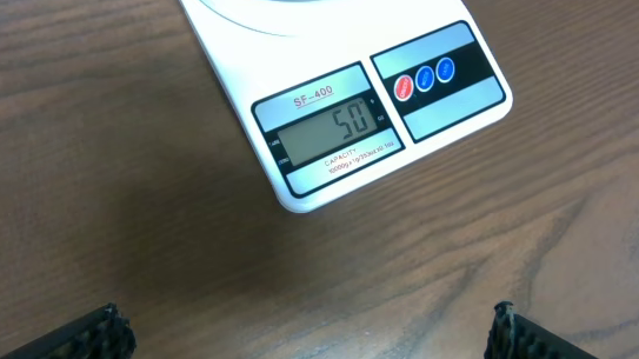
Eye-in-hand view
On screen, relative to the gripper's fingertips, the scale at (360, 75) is higher.
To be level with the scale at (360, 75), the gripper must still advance 15 centimetres.
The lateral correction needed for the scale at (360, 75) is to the right.
